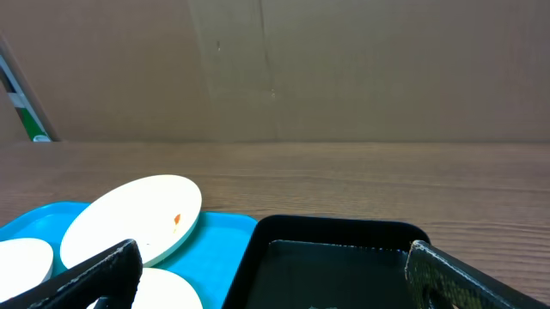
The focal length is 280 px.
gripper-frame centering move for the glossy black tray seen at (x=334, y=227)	right 7.1 cm, down 14.3 cm
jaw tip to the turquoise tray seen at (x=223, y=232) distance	30.4 cm
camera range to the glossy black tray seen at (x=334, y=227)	32.6 cm
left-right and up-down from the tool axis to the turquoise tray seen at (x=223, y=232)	left 7.0 cm, down 18.6 cm
